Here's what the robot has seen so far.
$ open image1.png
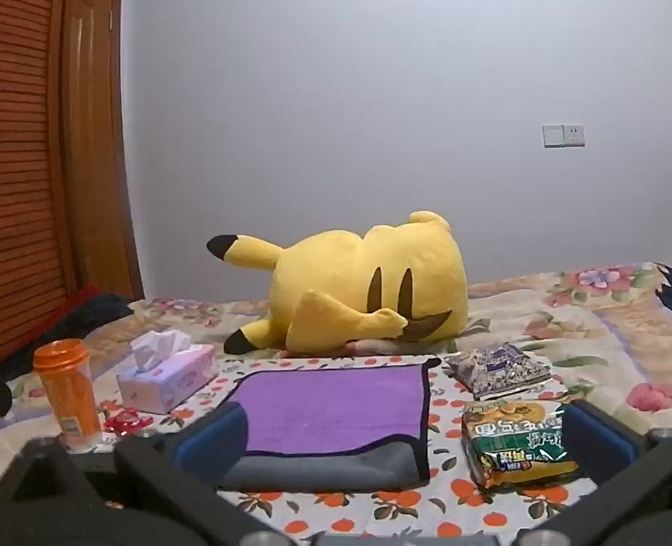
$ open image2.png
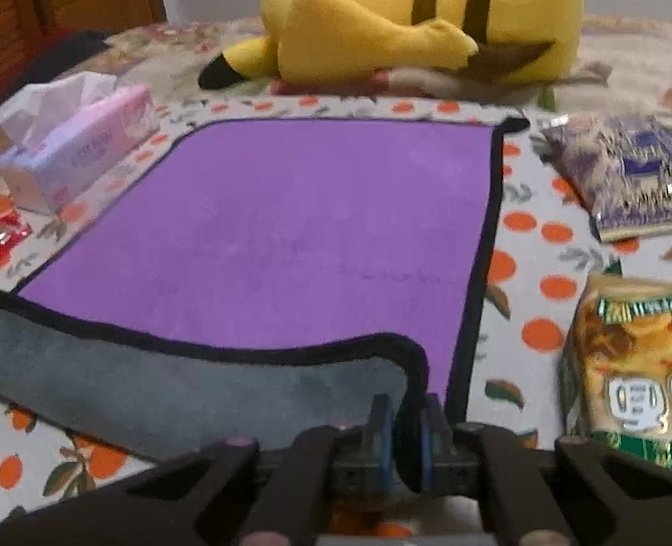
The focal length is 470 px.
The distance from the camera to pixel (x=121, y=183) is 0.40 m.
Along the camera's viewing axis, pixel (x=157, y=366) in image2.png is 0.21 m out.
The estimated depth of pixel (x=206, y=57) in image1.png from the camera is 2.01 m.
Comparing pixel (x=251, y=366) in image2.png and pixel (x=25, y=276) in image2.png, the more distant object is pixel (x=25, y=276) in image2.png.
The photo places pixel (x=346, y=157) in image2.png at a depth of 0.36 m.
